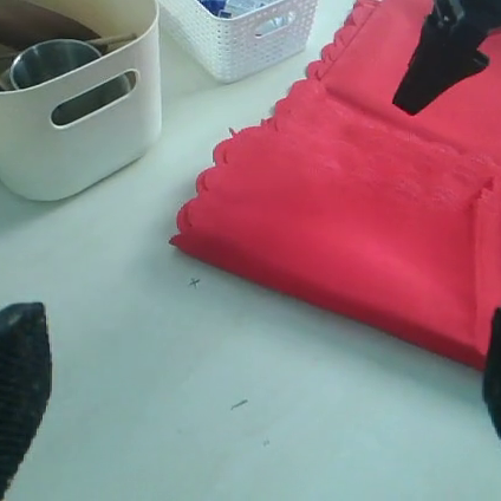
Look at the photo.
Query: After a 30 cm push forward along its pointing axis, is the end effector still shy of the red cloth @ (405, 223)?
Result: Yes
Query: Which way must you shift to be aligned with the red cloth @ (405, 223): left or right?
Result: Right
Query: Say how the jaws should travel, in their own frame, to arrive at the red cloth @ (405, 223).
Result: Right 12.3 cm, down 14.1 cm, forward 38.2 cm
